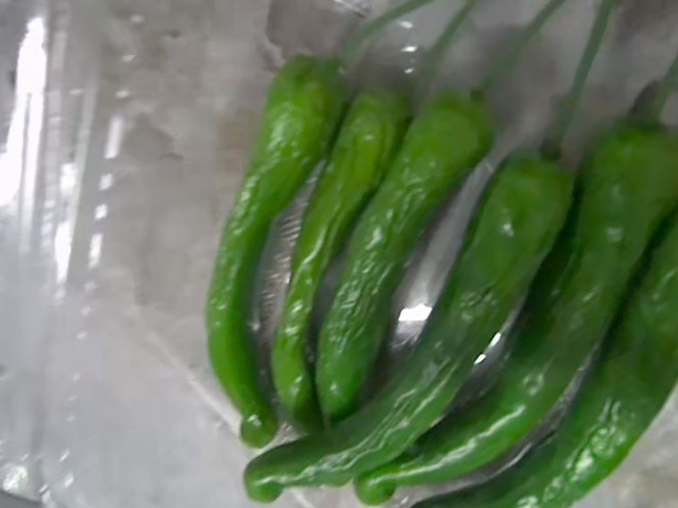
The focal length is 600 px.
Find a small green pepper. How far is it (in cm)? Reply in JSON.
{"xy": [521, 212], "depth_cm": 11.5}
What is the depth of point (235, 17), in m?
0.144
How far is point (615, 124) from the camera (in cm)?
11.9
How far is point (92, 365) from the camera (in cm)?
20.6
